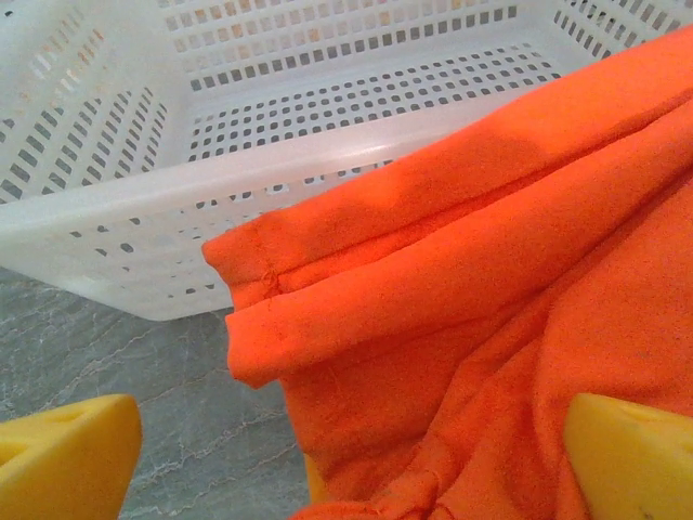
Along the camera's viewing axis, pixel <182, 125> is thirty-one centimetres out.
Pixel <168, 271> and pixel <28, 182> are eight centimetres apart.
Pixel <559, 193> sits ten centimetres from the camera.
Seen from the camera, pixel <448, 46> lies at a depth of thirty-two centimetres.
